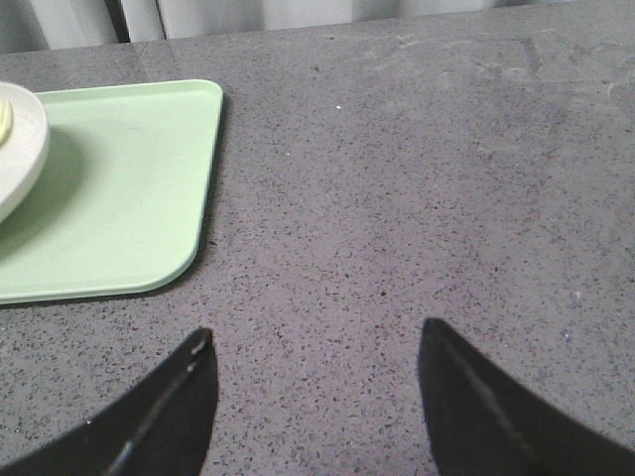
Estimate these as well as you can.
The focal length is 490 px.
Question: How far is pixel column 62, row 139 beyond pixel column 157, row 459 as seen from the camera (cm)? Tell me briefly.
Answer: My estimate is 37.6 cm.

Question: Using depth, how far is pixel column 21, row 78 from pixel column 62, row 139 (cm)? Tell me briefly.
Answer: My estimate is 16.5 cm.

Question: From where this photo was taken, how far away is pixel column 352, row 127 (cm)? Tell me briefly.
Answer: Somewhere near 43.3 cm.

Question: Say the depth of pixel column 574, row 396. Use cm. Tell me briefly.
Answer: Maybe 24.6 cm.

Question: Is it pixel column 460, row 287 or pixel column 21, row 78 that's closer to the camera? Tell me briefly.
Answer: The nearer one is pixel column 460, row 287.

